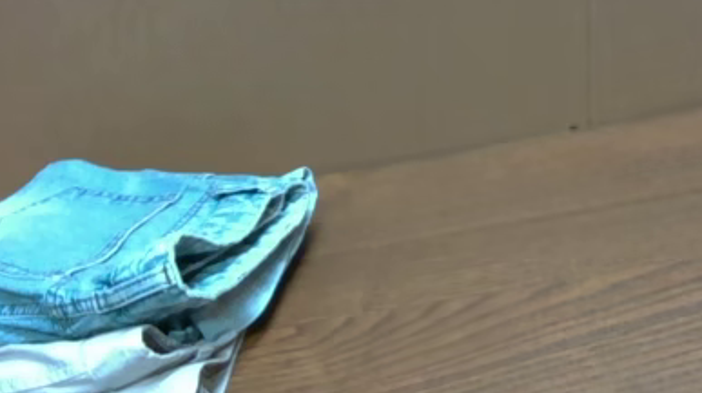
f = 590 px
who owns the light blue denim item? Can't tell who owns it from the photo.
The spot seen at (354, 20) to pixel (271, 80), how far? (in centimeters) Roughly is fine. Digits only. 10
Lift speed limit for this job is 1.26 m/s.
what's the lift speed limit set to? 1.26 m/s
So how far away from us is pixel (441, 125) in this picture? (in centimeters) Roughly is fine. Digits only. 61
Between the spot seen at (354, 20) and pixel (320, 252), which is further from where the shot was taken? spot seen at (354, 20)
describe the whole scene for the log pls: Folded light blue denim sits on top of a whitish garment at the left, on a brown wood-grain surface. The right side of the surface is clear. A plain brownish-grey panel fills the background.
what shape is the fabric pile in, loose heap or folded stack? folded stack
